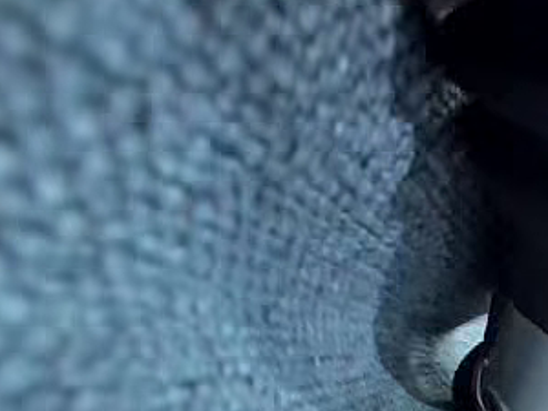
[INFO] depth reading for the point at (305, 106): 6.8 cm
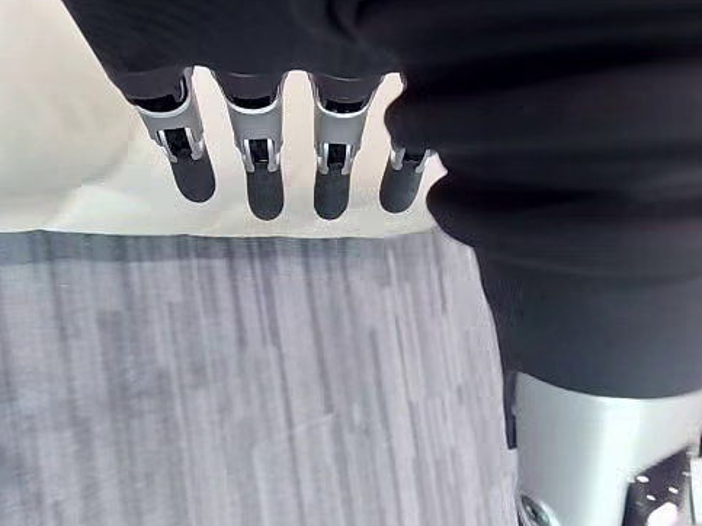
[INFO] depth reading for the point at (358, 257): 100.7 cm
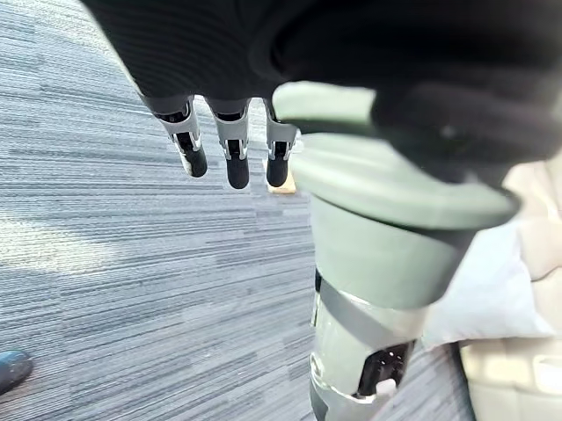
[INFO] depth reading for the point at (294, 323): 72.8 cm
